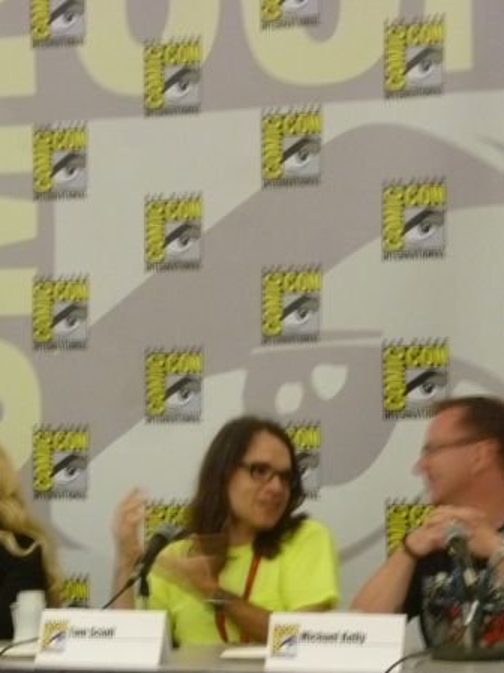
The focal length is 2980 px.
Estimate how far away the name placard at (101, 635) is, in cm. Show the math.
Opposite edges: (37, 637), (169, 640)
Real size across the view ≈ 26.4 cm
Size in the image = √((169 - 37)² + (640 - 637)²) = 132 px
Depth = focal length · real size / size in the image = 2980 · 26.4 / 132 = 596.0 cm
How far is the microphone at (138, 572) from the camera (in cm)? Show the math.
Opposite edges: (165, 525), (109, 608)
Real size across the view ≈ 21.3 cm
Size in the image = √((165 - 109)² + (608 - 525)²) = 100 px
Depth = focal length · real size / size in the image = 2980 · 21.3 / 100 = 634.7 cm
